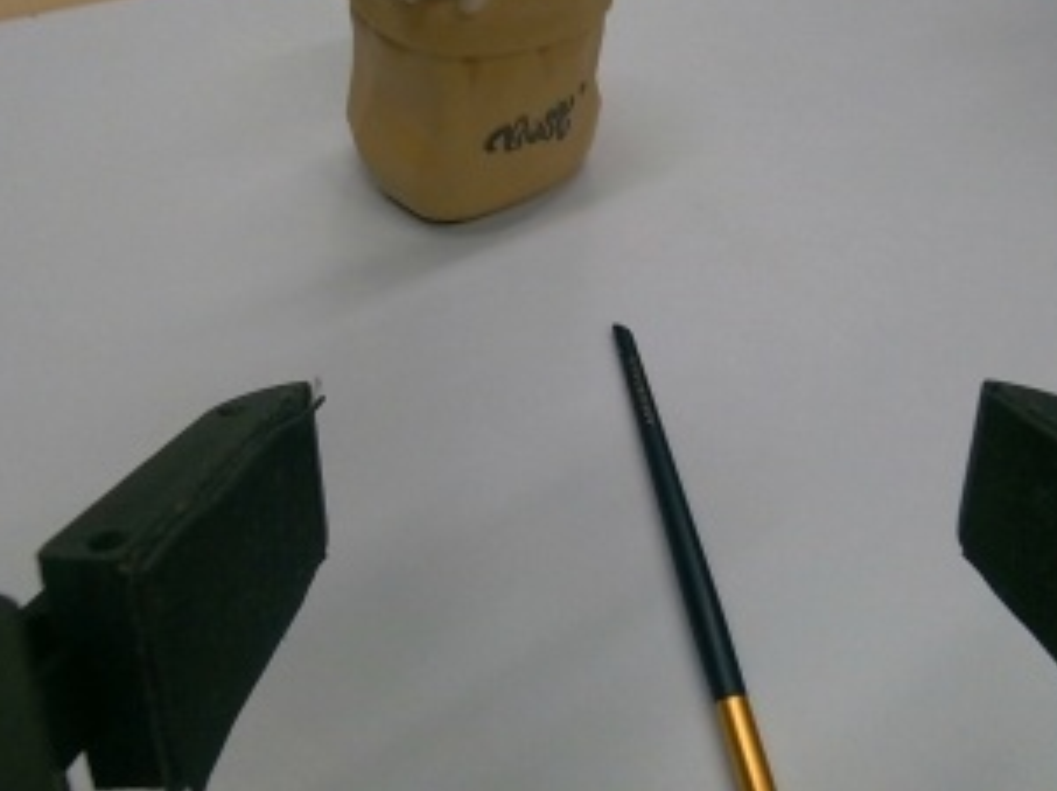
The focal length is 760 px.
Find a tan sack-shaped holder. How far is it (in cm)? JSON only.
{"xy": [470, 89], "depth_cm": 21.0}
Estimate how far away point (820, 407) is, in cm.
21.6
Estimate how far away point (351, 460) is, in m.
0.194
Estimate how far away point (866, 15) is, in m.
0.361
